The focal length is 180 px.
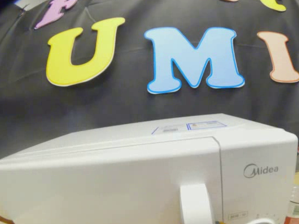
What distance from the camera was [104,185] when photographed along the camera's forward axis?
0.446ft

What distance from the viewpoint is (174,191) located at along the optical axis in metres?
0.127

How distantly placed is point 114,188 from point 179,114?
50.8 centimetres

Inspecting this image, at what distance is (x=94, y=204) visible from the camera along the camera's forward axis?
0.139 meters

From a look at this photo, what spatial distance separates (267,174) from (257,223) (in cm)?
6.7

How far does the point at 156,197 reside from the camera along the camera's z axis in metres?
0.129

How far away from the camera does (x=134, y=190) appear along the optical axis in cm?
13.2

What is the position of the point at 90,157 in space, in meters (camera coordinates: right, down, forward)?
(-0.053, 0.041, 0.141)

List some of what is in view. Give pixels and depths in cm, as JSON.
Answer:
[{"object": "microwave oven", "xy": [133, 193], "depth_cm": 13.2}]

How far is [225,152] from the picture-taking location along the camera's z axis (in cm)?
12.0

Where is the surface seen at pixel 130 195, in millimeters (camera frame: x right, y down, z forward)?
(-20, 77, 133)

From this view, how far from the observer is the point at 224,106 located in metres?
0.604

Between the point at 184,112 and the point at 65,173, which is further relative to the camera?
the point at 184,112

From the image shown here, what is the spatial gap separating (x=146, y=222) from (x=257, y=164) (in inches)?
4.67

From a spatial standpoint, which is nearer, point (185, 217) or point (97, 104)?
point (185, 217)

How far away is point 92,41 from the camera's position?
0.676 metres

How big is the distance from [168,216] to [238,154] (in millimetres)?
88

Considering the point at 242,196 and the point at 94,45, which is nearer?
the point at 242,196
